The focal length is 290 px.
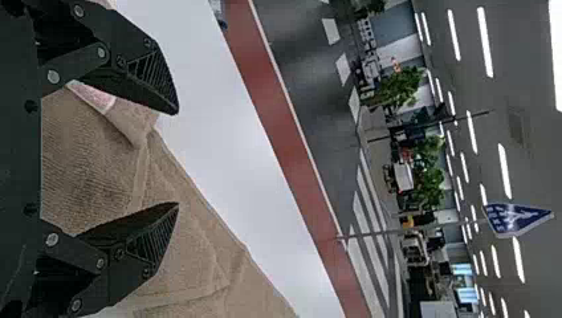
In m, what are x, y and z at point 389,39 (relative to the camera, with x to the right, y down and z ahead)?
(5.125, -5.648, 13.564)

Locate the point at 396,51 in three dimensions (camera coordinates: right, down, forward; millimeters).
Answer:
(5497, -5075, 13552)

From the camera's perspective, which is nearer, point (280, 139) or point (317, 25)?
point (280, 139)

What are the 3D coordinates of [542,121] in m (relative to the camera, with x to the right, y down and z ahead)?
(3.540, -0.496, 3.846)

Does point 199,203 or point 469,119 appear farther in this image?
point 469,119

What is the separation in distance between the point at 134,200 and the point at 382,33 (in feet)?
50.67

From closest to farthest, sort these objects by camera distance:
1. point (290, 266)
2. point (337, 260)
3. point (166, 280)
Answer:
point (166, 280)
point (290, 266)
point (337, 260)

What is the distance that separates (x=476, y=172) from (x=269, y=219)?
10080 mm

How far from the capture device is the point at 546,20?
321.6 cm

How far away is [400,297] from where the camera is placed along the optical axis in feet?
20.25

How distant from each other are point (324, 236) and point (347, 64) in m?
6.03

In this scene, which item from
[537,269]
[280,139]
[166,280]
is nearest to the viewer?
[166,280]

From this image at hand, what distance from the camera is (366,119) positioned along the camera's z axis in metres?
7.88

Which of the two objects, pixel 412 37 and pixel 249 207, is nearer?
pixel 249 207

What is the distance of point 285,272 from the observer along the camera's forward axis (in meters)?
0.48

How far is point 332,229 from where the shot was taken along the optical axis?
3.44 m

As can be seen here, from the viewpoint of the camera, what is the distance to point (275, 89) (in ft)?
9.36

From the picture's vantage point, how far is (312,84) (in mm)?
4147

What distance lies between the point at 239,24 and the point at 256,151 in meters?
2.32

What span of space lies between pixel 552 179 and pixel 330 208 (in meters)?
3.24

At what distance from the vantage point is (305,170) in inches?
122.86

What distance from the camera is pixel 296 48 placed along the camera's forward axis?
3858 millimetres

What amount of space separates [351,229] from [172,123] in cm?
415.2
